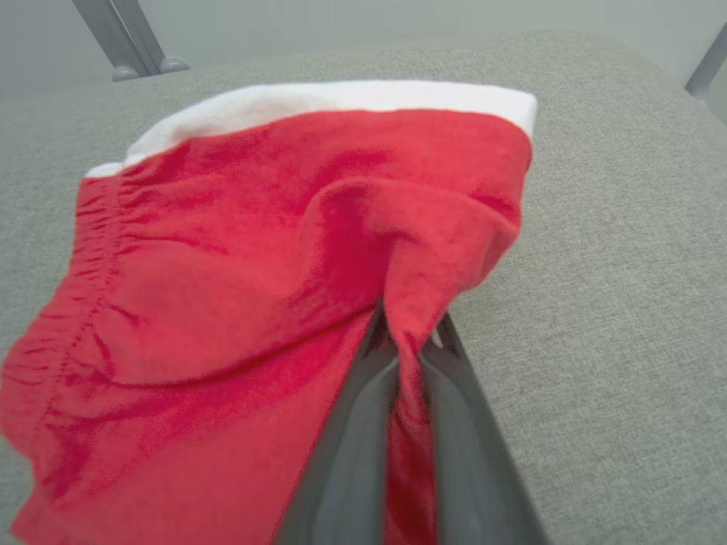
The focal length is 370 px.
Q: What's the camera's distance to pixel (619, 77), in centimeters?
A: approximately 26.6 cm
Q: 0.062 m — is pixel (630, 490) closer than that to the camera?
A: no
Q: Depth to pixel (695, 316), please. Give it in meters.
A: approximately 0.159 m
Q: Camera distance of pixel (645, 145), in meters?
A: approximately 0.220 m
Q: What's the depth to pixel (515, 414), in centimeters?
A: approximately 14.2 cm
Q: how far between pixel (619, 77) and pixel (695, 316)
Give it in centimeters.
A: approximately 20.5 cm
